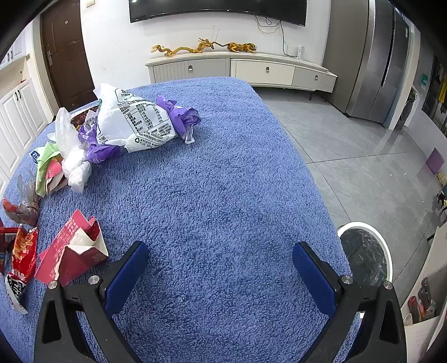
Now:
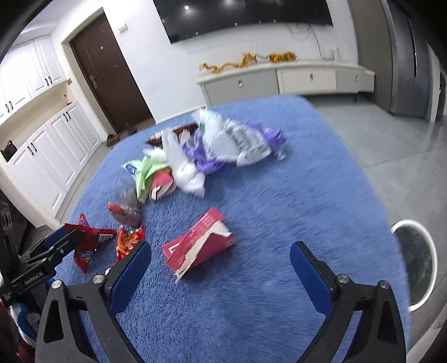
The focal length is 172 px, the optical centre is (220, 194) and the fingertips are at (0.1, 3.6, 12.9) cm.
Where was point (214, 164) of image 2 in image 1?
[99, 149]
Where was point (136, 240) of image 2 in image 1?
[31, 242]
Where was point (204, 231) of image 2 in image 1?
[69, 240]
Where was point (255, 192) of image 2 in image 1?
[144, 187]
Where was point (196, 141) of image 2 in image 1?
[92, 122]
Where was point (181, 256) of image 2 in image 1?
[51, 269]
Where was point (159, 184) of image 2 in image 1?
[51, 175]
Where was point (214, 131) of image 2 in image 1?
[108, 109]
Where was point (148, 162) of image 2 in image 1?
[49, 148]
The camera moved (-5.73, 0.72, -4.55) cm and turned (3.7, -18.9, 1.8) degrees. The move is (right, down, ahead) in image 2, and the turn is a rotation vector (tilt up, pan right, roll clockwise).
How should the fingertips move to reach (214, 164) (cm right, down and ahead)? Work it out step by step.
In image 1: (99, 149)
Lens distortion: too large to triangulate
Estimated depth ≈ 20.2 cm
Right of the camera = (x - centre x) * depth / focal length = (214 - 220) * 20.2 / 172 = -0.7 cm
Down from the camera = (y - centre y) * depth / focal length = (164 - 194) * 20.2 / 172 = -3.5 cm
Offset = (right, down, depth) - fingertips = (-0.7, -3.5, 20.2) - (0.1, 3.6, 12.9) = (-0.8, -7.1, 7.3) cm
Between the fingers? no
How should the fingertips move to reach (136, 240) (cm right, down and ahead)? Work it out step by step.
In image 1: (31, 242)
Lens distortion: too large to triangulate
Estimated depth ≈ 19.2 cm
Right of the camera ≈ -10.5 cm
Down from the camera ≈ 5.8 cm
Offset = (right, down, depth) - fingertips = (-10.5, 5.8, 19.2) - (0.1, 3.6, 12.9) = (-10.6, 2.2, 6.3) cm
Between the fingers? no
